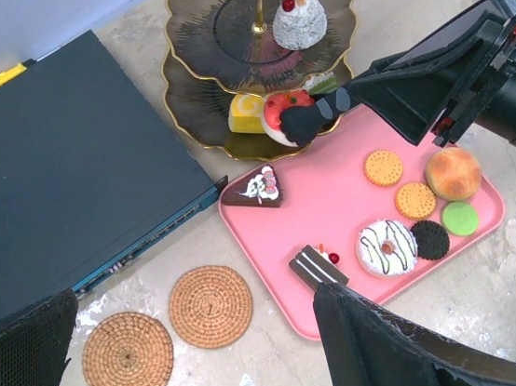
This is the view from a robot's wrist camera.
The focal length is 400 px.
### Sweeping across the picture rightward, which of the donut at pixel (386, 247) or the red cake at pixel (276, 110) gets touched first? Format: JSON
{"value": "the red cake"}

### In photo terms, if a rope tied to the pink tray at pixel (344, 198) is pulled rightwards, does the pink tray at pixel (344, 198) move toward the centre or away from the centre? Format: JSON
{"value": "away from the centre"}

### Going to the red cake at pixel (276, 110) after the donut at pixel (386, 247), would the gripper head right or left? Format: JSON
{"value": "left"}

